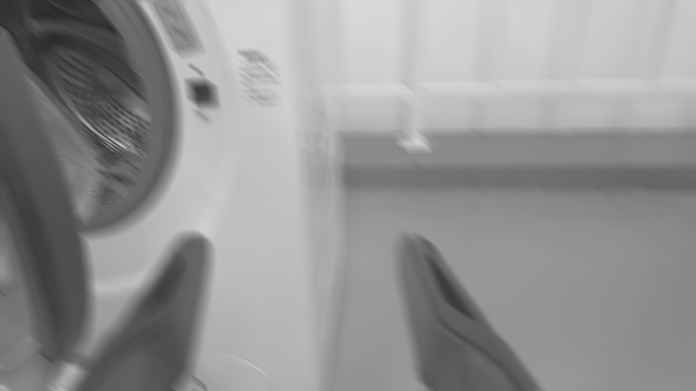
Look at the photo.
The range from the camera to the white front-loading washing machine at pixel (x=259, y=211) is 0.455 metres.
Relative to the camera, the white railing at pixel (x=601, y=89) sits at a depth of 1.193 metres.
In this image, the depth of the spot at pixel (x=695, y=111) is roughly 1.311 metres.
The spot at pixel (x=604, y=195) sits 1.201 metres from the camera.
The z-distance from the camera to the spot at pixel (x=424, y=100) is 1.169 metres.
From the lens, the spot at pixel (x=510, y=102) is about 1.304 metres away.
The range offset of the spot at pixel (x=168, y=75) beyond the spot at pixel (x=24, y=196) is 0.199 metres.
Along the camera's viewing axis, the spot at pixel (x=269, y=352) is 0.543 metres out.
